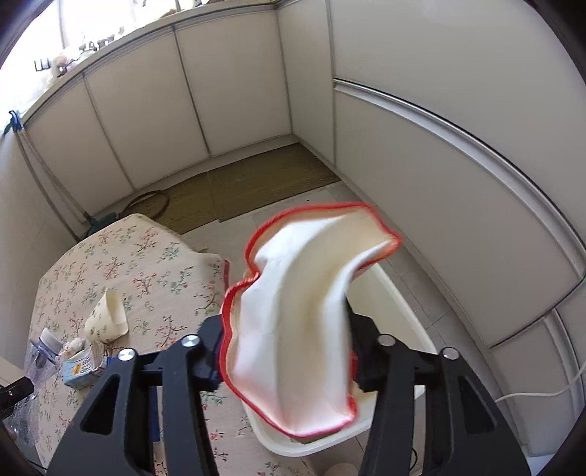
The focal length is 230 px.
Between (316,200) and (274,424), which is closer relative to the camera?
(274,424)

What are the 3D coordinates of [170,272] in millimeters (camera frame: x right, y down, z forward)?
(-191, 50, 327)

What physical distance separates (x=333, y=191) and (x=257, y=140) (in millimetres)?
448

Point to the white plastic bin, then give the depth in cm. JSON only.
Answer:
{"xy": [399, 304], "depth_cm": 25.0}

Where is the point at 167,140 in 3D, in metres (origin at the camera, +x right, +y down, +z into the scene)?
(-0.510, -0.430, 0.786)

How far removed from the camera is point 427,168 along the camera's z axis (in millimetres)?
370

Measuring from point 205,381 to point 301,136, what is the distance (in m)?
1.014

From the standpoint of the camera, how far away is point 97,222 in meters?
0.678

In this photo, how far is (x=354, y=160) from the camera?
62.2 centimetres

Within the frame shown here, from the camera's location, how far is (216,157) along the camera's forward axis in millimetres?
960

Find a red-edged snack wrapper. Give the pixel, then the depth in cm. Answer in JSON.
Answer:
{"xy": [304, 319], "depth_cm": 8.2}

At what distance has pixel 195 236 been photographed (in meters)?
0.742

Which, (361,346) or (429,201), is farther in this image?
(429,201)

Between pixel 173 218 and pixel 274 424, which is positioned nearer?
pixel 274 424

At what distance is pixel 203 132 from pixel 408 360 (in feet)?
3.318

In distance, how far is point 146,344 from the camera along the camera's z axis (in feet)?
0.813

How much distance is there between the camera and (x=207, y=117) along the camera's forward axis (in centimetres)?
79.4

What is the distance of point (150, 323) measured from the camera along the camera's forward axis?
269 millimetres

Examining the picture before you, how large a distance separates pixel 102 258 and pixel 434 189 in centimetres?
70.3
